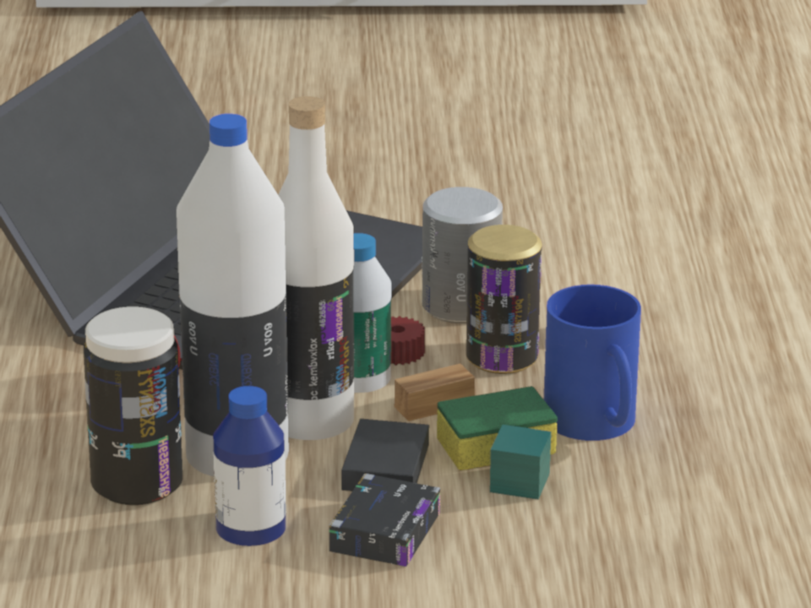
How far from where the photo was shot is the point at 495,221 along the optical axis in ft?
8.202

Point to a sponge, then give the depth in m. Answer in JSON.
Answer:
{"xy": [485, 420], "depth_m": 2.308}

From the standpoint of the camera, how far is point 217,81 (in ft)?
9.954

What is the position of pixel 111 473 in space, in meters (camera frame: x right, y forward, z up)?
(-0.242, 2.238, -0.140)

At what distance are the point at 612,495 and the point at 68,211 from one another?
609 mm

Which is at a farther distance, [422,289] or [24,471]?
[422,289]

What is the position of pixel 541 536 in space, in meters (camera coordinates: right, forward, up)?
(0.111, 2.217, -0.190)

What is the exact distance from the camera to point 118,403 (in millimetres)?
2203

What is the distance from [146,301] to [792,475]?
0.637m

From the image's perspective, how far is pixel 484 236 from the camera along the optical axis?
242.6cm

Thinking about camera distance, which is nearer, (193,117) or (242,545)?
(242,545)

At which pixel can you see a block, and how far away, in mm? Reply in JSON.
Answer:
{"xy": [519, 462], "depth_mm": 2255}

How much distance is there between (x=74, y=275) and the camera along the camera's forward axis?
251.8 centimetres

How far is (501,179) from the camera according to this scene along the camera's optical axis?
281.4 centimetres

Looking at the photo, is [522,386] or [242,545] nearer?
[242,545]

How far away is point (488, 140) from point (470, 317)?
1.620 ft

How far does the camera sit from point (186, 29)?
3.166 metres

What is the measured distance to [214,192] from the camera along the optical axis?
2185mm

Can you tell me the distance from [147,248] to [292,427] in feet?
1.126
